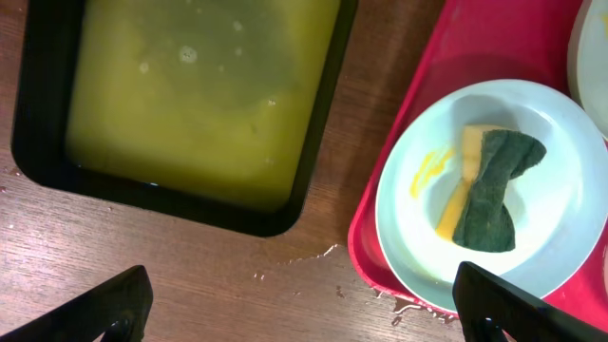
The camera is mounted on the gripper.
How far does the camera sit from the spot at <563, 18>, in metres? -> Estimated at 0.238 m.
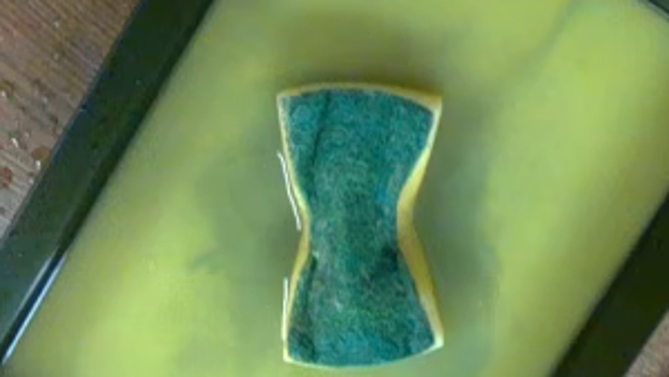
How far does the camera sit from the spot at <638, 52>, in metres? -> Estimated at 0.248 m.
